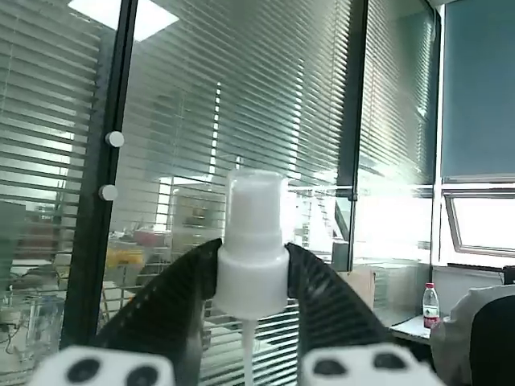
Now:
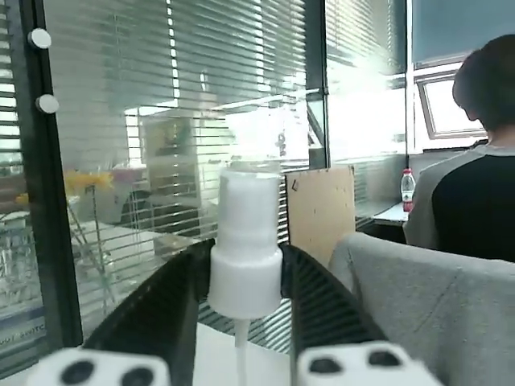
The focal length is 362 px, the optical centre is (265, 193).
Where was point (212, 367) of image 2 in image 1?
out of view
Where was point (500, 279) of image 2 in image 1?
out of view
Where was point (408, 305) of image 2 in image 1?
out of view
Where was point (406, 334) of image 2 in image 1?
out of view
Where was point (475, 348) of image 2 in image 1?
out of view
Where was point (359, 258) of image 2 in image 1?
out of view
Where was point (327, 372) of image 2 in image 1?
on the gripper
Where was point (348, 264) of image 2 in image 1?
out of view
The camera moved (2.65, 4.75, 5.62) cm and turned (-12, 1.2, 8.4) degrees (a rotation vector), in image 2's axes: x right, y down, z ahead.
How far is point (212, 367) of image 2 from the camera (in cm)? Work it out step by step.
Same point in image 1: out of view, so can't triangulate
Depth by eye ≈ 55.2 cm
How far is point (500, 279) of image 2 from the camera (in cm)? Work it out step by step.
Same point in image 1: out of view, so can't triangulate
Depth by eye ≈ 37.8 cm
